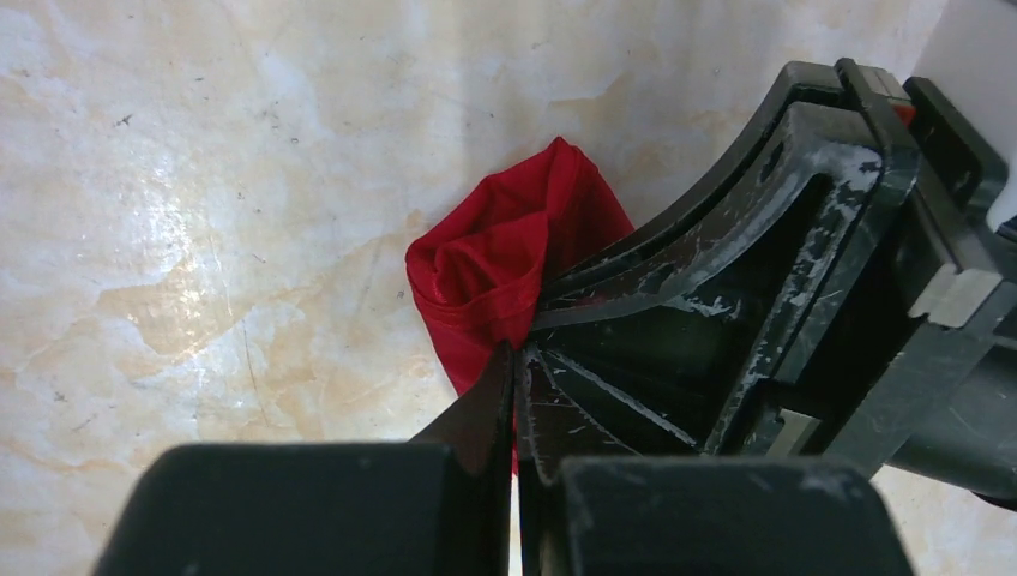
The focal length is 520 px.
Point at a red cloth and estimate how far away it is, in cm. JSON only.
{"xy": [539, 216], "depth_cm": 14.7}
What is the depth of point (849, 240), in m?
0.08
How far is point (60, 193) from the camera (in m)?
0.14
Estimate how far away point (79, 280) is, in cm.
15.2
